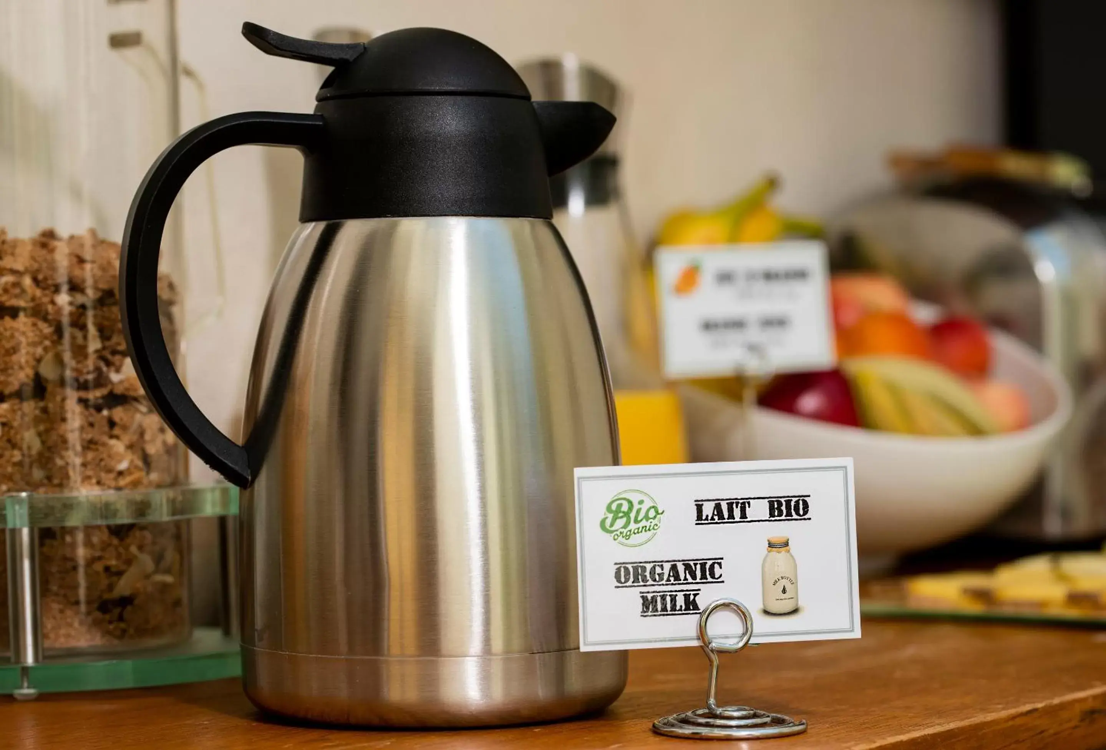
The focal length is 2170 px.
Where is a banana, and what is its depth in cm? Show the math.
Location: (918, 396)
Opposite edges: (841, 365), (998, 427)
Span in pixels = √((998 - 841)² + (427 - 365)²) = 169 px
True span ≈ 9.9 cm
Depth = focal length · true span / span in pixels = 2170 · 9.9 / 169 = 127.1 cm
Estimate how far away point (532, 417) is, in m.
0.801
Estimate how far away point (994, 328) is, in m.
1.392
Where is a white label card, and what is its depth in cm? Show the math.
Location: (717, 551)
Opposite edges: (577, 558), (854, 544)
Span in pixels = √((854 - 577)² + (558 - 544)²) = 277 px
True span ≈ 10.2 cm
Depth = focal length · true span / span in pixels = 2170 · 10.2 / 277 = 79.9 cm
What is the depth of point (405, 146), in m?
0.807
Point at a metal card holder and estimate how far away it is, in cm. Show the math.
Location: (726, 715)
Opposite edges: (719, 599), (729, 739)
Span in pixels = √((729 - 719)² + (739 - 599)²) = 140 px
True span ≈ 5.1 cm
Depth = focal length · true span / span in pixels = 2170 · 5.1 / 140 = 79.0 cm
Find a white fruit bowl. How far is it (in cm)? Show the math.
Location: (906, 463)
Opposite edges: (693, 457), (1045, 457)
Span in pixels = 1045 - 693 = 352 px
True span ≈ 20.2 cm
Depth = focal length · true span / span in pixels = 2170 · 20.2 / 352 = 124.5 cm
